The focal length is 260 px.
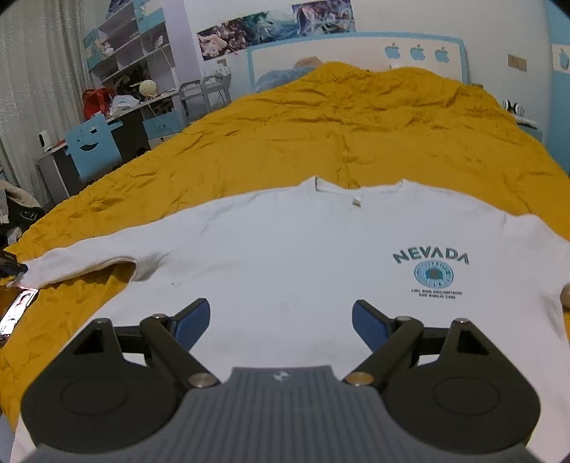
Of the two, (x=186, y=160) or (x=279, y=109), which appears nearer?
(x=186, y=160)

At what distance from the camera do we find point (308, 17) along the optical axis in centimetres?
139.7

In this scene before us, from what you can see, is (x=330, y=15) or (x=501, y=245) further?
(x=330, y=15)

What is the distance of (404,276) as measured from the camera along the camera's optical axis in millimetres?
259

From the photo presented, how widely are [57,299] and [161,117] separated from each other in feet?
6.562

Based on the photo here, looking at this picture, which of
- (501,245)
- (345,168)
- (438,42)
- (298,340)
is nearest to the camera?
(298,340)

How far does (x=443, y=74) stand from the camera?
123.9 centimetres

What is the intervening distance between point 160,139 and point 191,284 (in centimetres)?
213.2

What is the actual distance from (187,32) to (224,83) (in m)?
0.666

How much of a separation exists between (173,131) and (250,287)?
205.8 centimetres

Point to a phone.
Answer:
(16, 310)

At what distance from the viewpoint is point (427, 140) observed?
59.8 centimetres

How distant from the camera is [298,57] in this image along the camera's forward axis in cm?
158.9

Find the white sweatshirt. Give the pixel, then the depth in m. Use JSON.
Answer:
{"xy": [303, 264], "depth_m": 0.287}

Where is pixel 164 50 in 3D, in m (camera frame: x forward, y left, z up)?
(1.656, 0.981, 1.580)

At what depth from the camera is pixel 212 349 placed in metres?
0.194

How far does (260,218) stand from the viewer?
0.401 m

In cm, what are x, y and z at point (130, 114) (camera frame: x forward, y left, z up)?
(193.4, 135.5, 112.2)

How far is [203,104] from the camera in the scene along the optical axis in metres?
1.813
